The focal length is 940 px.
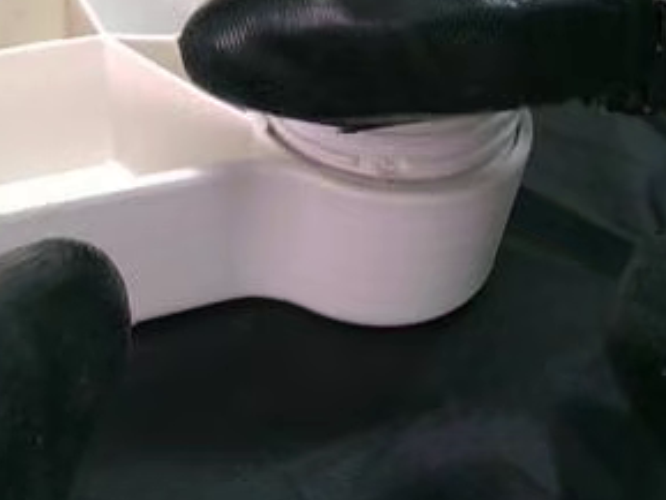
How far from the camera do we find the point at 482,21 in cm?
11.8

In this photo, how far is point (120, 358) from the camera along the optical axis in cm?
10.3

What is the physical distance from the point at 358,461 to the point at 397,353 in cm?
2.6

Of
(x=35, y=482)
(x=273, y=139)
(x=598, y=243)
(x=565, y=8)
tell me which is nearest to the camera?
(x=35, y=482)

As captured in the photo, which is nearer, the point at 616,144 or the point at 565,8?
the point at 565,8

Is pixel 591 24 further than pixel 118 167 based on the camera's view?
No

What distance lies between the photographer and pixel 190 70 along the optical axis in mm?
125

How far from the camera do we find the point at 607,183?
0.231 metres

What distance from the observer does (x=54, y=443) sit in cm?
7.8

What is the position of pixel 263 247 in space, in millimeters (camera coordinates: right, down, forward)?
(-13, 0, 171)

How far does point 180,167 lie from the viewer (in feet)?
0.536

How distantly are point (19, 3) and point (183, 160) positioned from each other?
0.049m

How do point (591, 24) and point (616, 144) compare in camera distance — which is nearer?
point (591, 24)

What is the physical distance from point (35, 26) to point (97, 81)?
30mm

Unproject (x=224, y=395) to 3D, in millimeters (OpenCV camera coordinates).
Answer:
(-19, 26, 169)

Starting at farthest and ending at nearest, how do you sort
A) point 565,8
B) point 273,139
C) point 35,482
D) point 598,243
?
1. point 598,243
2. point 273,139
3. point 565,8
4. point 35,482

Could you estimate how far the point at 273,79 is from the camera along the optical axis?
0.120 meters

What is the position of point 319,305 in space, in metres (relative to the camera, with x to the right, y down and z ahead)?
(-0.003, 0.011, 0.178)

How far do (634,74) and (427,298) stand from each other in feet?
0.212

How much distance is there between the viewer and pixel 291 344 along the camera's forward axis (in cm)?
18.0

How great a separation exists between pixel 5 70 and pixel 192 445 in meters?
0.071

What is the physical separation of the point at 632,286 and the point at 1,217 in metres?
0.089

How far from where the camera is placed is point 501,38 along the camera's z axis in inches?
4.68
